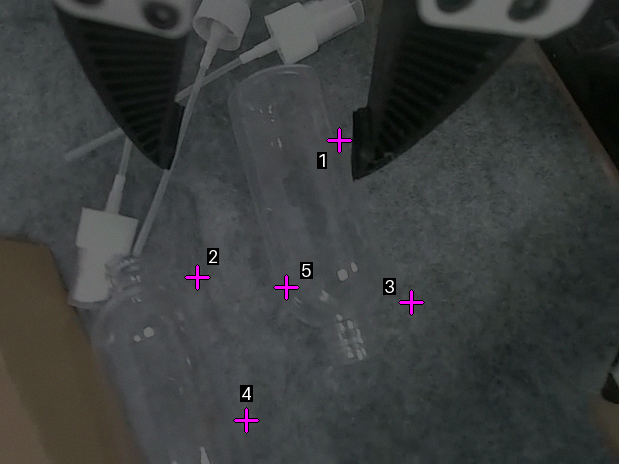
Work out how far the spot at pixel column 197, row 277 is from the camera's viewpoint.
0.193 m
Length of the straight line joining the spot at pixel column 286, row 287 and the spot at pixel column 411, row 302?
0.053 m
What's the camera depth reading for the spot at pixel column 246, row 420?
0.181 m
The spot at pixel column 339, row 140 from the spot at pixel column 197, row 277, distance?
0.089 m
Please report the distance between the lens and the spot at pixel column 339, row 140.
0.198 m
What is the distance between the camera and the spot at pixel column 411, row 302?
0.182 m
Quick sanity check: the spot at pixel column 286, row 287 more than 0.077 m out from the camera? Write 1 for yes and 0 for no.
1
